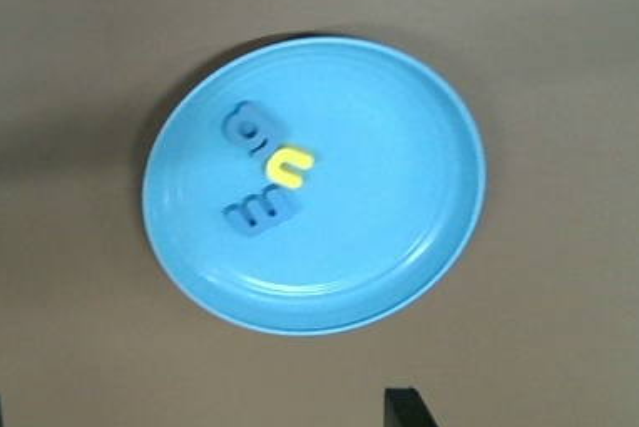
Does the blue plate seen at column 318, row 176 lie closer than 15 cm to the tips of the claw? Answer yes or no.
no
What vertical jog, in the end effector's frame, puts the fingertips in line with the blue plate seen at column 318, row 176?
up: 2.5 cm
